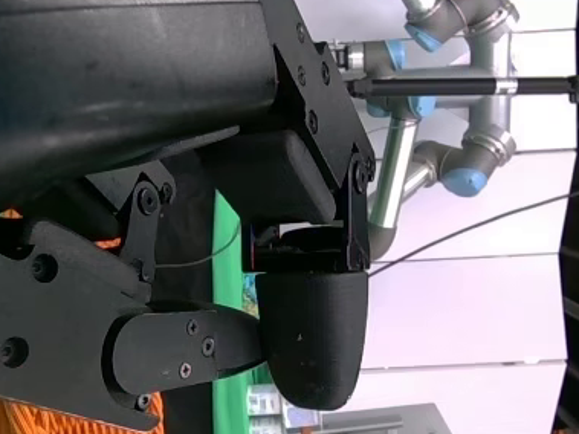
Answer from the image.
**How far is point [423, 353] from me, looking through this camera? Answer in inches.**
83.0

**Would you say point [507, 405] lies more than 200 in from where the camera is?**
no

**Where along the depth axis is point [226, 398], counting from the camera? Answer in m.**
0.924

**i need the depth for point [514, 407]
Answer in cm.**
216.8

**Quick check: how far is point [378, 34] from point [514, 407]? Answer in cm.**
141.7

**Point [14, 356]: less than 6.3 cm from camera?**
no

